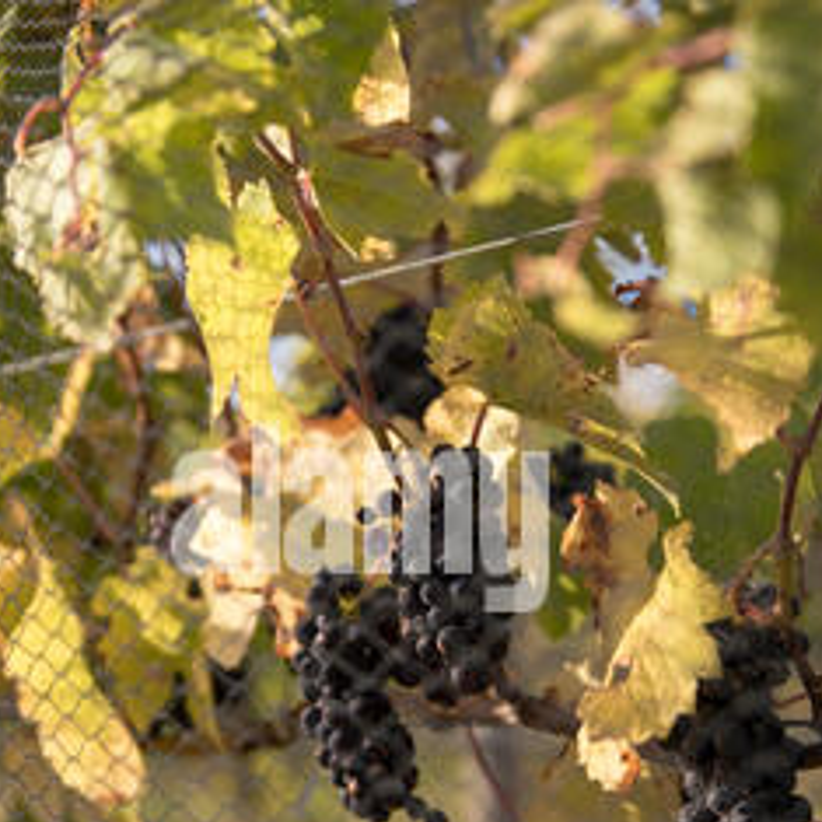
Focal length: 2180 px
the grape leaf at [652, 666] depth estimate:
84 cm.
